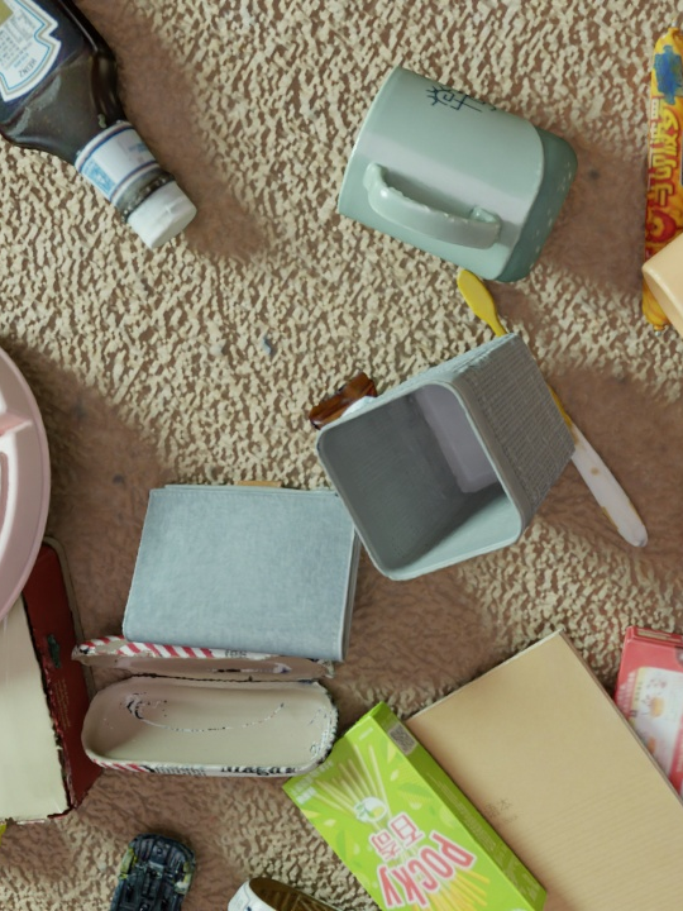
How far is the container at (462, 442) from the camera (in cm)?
61.7
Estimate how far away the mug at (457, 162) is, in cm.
59.5
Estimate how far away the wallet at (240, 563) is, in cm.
68.5
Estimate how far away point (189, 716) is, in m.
0.67
